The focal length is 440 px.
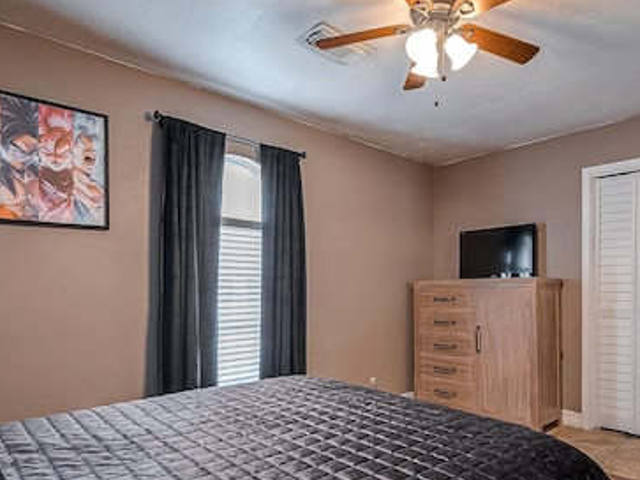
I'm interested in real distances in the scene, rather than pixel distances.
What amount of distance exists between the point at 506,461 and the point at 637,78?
9.33ft

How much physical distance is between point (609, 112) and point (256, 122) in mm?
2767

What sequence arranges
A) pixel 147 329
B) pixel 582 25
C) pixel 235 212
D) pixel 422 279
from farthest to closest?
pixel 422 279, pixel 235 212, pixel 147 329, pixel 582 25

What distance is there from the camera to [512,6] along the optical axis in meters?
2.22

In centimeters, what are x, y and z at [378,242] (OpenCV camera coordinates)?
(60, 5, 434)

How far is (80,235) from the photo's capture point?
2.75m

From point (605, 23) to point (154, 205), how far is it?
2.84 metres

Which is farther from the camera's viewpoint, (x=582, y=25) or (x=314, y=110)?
(x=314, y=110)

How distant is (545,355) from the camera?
3.46 m

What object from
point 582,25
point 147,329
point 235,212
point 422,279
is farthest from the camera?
point 422,279

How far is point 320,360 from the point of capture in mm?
3766

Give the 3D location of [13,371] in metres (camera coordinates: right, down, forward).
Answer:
(-1.62, 0.72, 2.46)

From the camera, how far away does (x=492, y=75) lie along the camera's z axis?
9.51 feet

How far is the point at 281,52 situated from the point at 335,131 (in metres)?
1.37

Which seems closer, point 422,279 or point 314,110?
point 314,110

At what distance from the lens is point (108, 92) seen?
296 cm

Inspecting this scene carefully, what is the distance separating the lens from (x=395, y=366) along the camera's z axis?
4.32 metres

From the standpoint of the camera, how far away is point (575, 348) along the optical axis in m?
3.61

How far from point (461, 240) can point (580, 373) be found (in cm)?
172

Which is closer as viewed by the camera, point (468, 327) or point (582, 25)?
point (582, 25)

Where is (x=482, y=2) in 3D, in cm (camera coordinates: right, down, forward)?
(69, -97, 188)

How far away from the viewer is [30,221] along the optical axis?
8.53 ft

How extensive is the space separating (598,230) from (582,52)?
166cm
